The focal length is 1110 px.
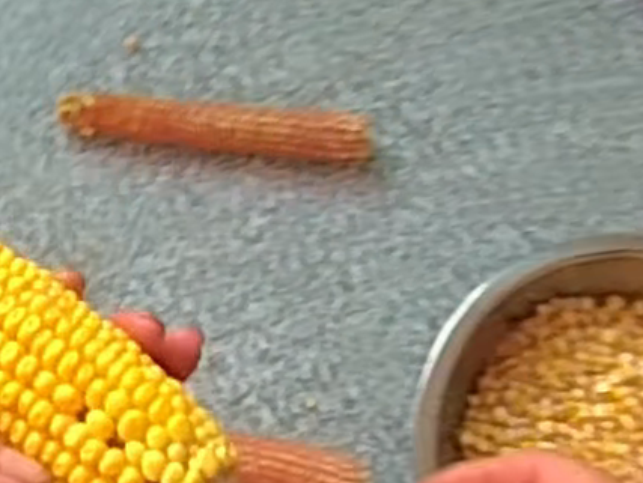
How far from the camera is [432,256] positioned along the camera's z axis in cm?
79.4

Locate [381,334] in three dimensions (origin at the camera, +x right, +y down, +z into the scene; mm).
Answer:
(40, 63, 776)

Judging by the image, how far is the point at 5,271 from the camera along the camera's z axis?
0.328 m

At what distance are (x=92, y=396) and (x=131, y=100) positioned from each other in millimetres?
479

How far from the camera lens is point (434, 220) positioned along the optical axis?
801 millimetres

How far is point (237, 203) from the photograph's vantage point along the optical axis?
0.790 meters

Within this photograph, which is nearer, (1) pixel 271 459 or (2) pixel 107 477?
(2) pixel 107 477

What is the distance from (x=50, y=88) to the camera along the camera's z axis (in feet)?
2.618

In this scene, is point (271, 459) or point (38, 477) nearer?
point (38, 477)

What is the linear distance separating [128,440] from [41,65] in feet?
1.772

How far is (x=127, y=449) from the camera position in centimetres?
31.7

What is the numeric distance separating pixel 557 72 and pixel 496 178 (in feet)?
0.311

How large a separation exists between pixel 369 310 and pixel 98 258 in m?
0.191

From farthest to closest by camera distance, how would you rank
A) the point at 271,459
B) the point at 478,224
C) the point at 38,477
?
the point at 478,224 → the point at 271,459 → the point at 38,477

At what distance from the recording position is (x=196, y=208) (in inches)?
30.93

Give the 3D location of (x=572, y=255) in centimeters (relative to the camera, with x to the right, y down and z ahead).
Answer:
(16.2, 0.8, 74.2)

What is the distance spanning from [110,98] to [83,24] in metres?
0.080

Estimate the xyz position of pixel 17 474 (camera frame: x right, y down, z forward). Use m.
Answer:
(-0.085, 0.065, 0.311)

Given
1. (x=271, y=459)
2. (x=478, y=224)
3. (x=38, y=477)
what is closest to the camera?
(x=38, y=477)

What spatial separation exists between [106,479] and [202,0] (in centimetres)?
56.8

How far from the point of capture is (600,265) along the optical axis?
77.6 cm

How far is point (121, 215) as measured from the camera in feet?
2.552
